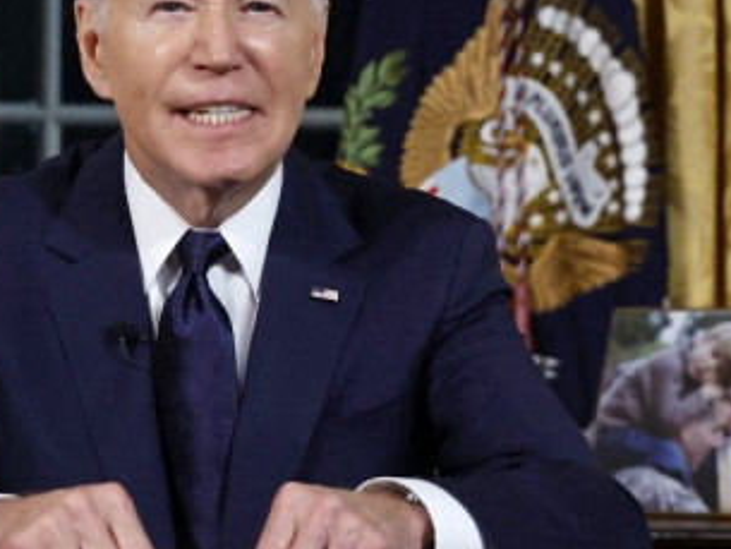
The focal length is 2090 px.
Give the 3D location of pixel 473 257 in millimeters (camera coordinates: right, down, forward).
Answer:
(117, -18, 2291)

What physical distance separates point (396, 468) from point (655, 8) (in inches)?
85.0

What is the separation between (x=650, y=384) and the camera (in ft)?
12.2

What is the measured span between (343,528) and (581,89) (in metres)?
2.48

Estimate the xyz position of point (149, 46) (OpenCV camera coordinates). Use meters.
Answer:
(-0.23, -0.24, 2.23)

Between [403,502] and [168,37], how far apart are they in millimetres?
666

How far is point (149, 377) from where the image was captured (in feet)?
7.00

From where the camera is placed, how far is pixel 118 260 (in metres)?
2.21

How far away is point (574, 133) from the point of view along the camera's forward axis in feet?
13.2

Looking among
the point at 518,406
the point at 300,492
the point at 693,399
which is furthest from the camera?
the point at 693,399

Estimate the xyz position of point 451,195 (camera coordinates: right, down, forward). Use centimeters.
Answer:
(17, -15, 404)

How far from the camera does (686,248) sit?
4.07 m

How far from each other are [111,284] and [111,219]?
98 millimetres

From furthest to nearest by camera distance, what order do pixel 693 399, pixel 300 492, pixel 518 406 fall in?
pixel 693 399 → pixel 518 406 → pixel 300 492

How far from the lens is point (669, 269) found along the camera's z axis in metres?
4.11

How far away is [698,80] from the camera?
4.07m

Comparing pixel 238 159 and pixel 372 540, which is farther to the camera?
pixel 238 159

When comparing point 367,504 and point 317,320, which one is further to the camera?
point 317,320

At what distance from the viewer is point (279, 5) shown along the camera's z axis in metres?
2.25

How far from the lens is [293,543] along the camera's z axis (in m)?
1.61

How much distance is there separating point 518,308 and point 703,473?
1.64 ft

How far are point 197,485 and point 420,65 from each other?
208 cm

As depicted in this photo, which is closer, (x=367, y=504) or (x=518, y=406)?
(x=367, y=504)
